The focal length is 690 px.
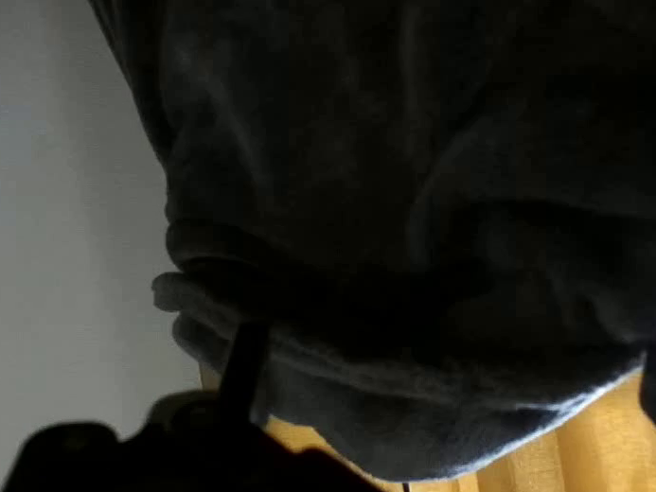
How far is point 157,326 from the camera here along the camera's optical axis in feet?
4.079

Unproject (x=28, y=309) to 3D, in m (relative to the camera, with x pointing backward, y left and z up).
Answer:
(-1.359, 0.588, -0.126)

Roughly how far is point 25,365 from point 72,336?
138 millimetres

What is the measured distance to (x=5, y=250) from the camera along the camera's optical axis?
138.1 centimetres

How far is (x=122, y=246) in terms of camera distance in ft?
4.168

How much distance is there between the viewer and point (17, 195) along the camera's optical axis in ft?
4.482

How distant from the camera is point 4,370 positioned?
1387 mm

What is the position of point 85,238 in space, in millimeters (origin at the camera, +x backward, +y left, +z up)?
(-1303, 455, 13)

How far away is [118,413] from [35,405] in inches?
8.01

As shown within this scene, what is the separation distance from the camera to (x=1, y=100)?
1380 mm

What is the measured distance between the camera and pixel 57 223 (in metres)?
1.329

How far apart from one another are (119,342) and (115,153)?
1.135 ft

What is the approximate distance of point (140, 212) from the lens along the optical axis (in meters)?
1.253

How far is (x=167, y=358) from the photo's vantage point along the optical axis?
48.55 inches

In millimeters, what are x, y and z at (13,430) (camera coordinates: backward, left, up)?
(-1380, 630, -372)

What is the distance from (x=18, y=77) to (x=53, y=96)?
0.099 m

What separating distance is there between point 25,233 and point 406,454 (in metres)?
1.328

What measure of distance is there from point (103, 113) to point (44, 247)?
28.9 cm
